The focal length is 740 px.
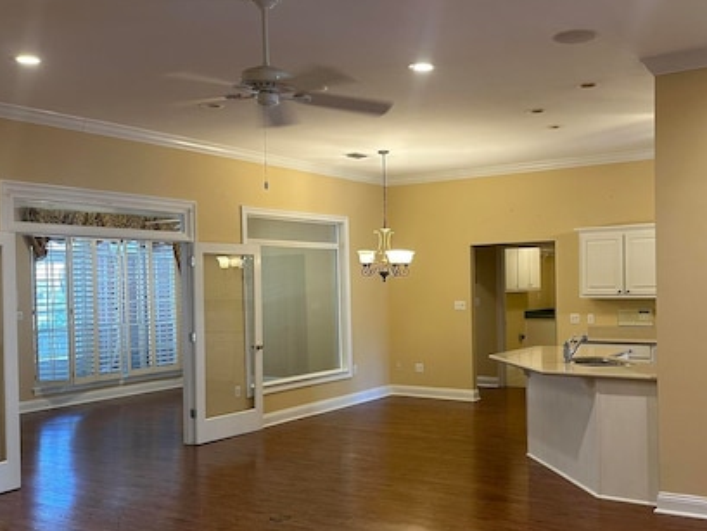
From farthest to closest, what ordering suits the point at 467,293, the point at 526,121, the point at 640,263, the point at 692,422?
the point at 467,293, the point at 640,263, the point at 526,121, the point at 692,422

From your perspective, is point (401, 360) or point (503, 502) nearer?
point (503, 502)

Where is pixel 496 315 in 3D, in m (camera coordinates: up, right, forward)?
(-0.73, 2.10, 10.62)

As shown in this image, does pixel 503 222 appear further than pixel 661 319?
Yes

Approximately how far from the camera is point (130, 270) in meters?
11.4

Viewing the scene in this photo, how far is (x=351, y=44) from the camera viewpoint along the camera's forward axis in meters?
4.48

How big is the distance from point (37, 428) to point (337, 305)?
150 inches

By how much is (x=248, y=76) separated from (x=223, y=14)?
0.66 metres

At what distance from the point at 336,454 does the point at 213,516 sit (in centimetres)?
185

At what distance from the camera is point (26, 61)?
481 centimetres

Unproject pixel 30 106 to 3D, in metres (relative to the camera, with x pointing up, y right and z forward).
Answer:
(1.23, -2.50, 5.99)

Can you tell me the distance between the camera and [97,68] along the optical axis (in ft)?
16.3

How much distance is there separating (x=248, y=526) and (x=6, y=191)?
127 inches

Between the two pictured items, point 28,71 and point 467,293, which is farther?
point 467,293

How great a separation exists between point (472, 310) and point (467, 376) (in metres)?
0.86

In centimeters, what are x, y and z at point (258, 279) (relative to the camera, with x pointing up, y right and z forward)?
(-15, -102, 806)

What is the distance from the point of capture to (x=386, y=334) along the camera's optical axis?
33.2 feet

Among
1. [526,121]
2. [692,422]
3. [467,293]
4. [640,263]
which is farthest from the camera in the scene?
[467,293]

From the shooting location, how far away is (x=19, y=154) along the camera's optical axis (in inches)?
239

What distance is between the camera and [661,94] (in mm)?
4725

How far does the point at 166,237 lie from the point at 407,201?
12.4 ft

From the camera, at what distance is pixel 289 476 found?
5.95m

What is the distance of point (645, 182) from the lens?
8092mm
